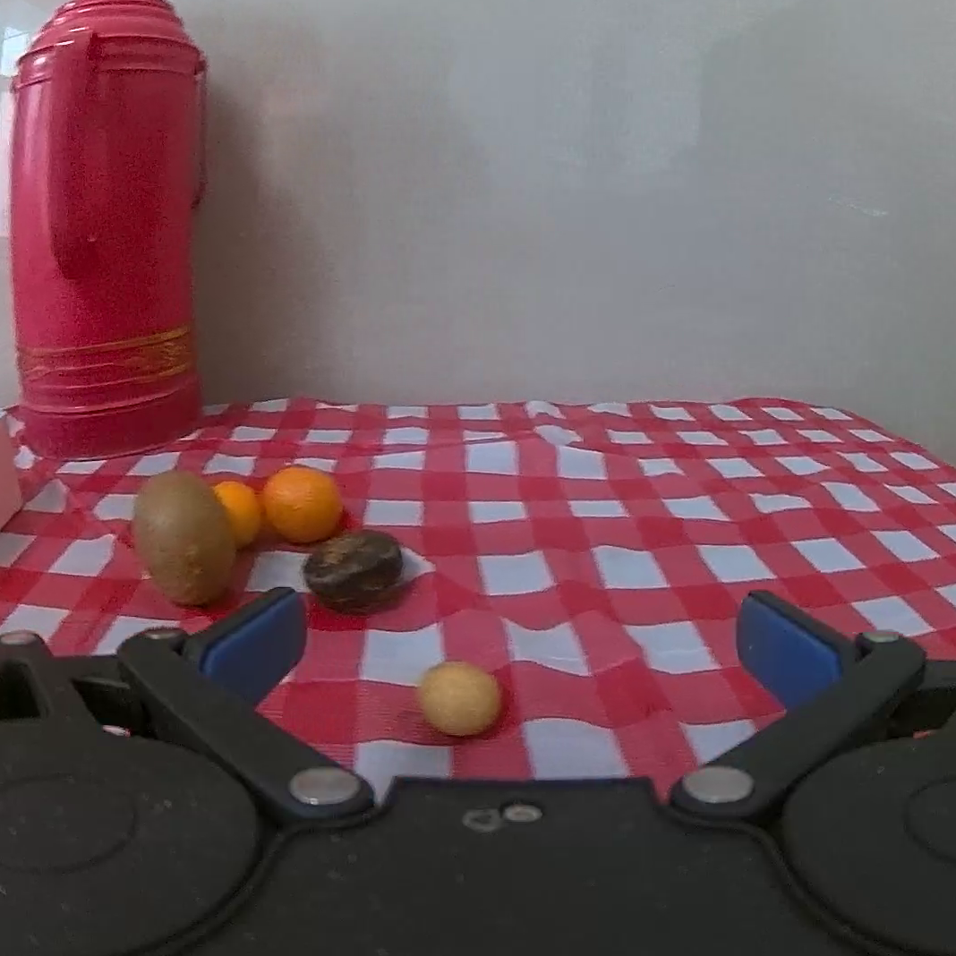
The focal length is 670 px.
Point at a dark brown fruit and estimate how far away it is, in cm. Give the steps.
Pixel: (354, 571)
Endpoints: (303, 571), (402, 571)
Size in the image = 402 − 303 = 99 px
Actual size ≈ 4.1 cm
Distance = focal length × actual size / size in the image = 670 × 4.1 / 99 = 27.7 cm
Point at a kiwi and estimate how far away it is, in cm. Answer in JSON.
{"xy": [184, 542], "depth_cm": 23.5}
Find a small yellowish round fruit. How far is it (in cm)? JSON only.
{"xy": [458, 696], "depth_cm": 19.3}
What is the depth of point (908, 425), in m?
0.650
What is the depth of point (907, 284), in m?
0.602
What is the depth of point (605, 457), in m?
0.433
